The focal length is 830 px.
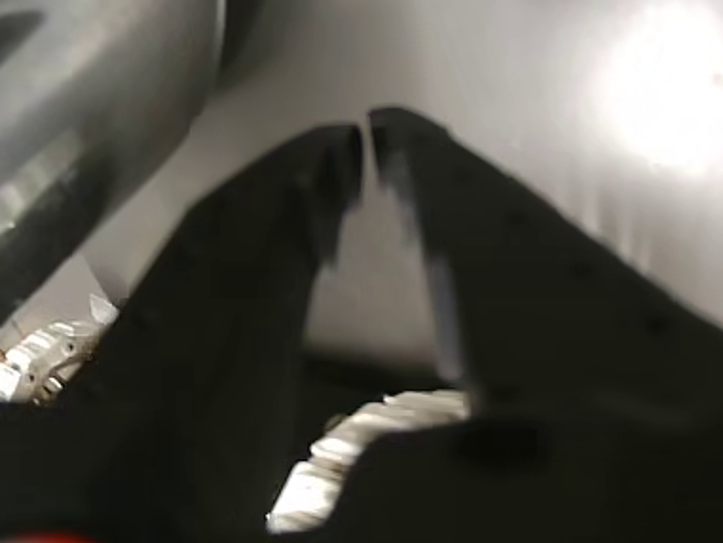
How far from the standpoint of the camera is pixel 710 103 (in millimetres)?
132

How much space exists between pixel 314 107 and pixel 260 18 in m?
0.026

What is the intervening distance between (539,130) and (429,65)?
0.026 meters

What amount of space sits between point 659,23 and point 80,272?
0.325 meters

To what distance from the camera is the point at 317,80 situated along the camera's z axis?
18.9 centimetres

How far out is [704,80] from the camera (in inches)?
5.10

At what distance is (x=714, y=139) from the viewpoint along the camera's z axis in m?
0.137

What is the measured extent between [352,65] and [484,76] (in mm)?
34

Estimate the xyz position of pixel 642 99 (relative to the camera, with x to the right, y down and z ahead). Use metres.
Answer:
(0.051, -0.031, 0.141)

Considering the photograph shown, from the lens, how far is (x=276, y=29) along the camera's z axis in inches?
7.26

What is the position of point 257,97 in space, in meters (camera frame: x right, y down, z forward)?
(-0.027, -0.044, 0.207)

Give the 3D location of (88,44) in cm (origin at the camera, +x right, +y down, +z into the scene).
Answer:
(-4.9, -4.0, 13.5)

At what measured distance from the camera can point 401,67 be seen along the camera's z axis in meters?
0.171

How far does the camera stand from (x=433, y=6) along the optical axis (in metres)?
0.154

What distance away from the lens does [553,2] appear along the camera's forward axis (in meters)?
0.138

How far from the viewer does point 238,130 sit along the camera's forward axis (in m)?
0.222
